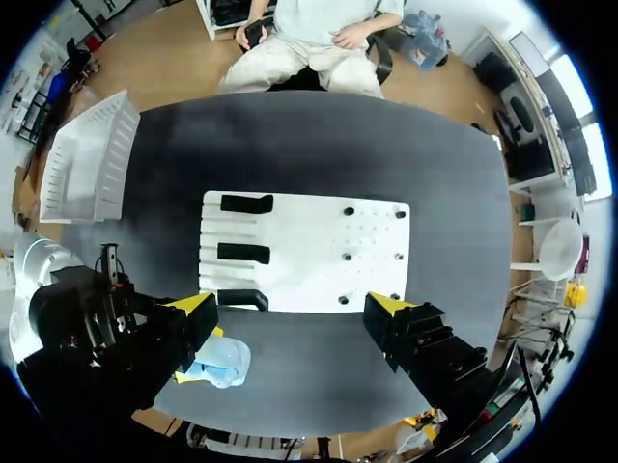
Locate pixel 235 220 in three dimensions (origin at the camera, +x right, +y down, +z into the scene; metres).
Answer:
(-0.083, -0.006, 0.263)

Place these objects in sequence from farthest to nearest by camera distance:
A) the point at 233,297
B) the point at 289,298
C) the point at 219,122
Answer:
1. the point at 219,122
2. the point at 289,298
3. the point at 233,297

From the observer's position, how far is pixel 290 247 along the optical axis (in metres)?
0.26

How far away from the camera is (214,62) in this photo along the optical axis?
3.606 feet

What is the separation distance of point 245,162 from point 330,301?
228mm

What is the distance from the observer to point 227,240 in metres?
0.26

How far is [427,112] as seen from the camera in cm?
30.0

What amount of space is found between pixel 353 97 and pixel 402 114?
0.309 ft

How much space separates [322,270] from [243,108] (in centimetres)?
27.8

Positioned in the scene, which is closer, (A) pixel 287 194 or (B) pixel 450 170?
(A) pixel 287 194

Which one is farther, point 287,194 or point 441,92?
point 441,92

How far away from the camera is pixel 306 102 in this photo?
0.29 meters

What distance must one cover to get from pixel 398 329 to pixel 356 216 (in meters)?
0.21

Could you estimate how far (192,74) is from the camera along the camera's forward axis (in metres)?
1.08

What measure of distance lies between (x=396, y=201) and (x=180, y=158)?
1.123 ft

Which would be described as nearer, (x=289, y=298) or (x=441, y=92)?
(x=289, y=298)

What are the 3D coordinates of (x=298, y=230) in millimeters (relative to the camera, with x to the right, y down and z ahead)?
(1, 6, 266)

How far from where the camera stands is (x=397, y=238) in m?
0.27

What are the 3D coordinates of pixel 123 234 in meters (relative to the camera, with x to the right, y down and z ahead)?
(-0.305, 0.017, 0.260)

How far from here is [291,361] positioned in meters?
0.26

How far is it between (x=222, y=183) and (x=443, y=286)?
0.39m

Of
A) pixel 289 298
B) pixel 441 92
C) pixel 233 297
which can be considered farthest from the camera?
pixel 441 92

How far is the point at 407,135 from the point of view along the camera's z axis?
0.29 meters
